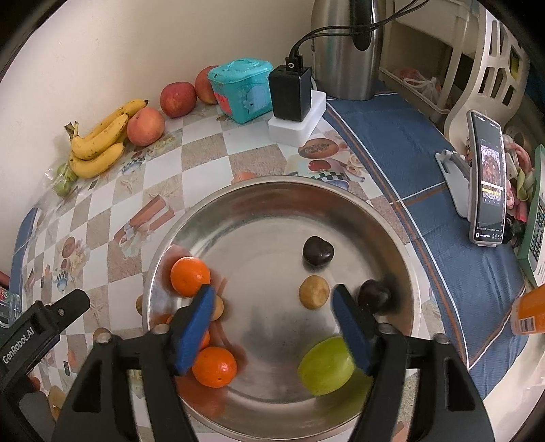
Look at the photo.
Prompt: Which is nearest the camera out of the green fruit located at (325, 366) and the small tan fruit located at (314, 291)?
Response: green fruit

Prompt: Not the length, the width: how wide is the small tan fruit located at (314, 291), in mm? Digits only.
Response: 28

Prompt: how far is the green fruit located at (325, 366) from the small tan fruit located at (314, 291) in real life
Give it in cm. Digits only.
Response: 5.8

